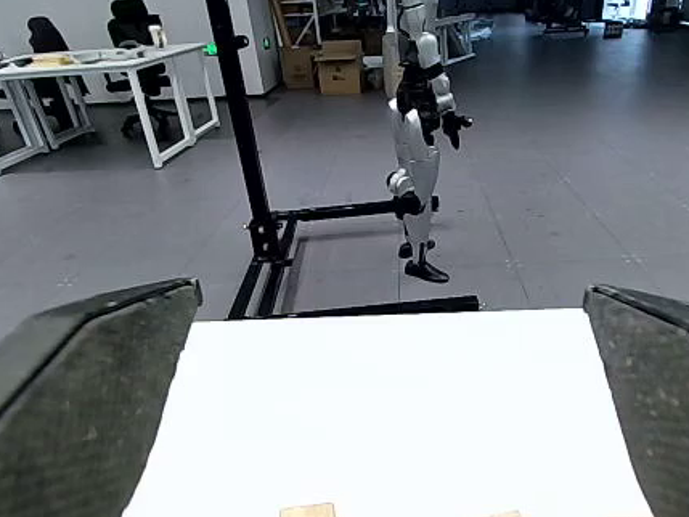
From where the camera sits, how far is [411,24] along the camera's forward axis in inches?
57.14

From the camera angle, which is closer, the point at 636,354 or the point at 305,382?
the point at 636,354

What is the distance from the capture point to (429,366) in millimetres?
454

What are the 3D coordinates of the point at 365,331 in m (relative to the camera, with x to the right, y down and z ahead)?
(0.023, 0.078, 0.514)

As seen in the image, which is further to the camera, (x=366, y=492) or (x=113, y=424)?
(x=366, y=492)

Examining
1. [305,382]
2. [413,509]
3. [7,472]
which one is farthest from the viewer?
[305,382]

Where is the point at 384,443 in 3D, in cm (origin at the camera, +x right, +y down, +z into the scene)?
(3.2, 14.9, 38.5)

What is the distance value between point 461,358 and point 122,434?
414 mm

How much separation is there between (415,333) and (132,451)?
17.25 inches

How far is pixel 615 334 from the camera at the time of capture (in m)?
0.080

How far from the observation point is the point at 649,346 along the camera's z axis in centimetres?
6.9

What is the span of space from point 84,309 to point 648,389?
84mm

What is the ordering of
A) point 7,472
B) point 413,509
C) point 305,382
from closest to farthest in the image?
point 7,472 < point 413,509 < point 305,382

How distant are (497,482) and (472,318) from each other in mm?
197

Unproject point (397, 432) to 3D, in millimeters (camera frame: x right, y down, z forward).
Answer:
(44, 143, 392)

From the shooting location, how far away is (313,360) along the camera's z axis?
0.483m

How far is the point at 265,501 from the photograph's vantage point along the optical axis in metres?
0.358

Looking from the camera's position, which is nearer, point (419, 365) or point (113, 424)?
point (113, 424)

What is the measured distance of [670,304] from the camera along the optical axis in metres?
0.069

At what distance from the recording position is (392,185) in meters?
1.892

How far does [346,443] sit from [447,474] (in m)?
0.085

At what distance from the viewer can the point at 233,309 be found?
1701 millimetres

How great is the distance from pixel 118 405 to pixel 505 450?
1.154 ft
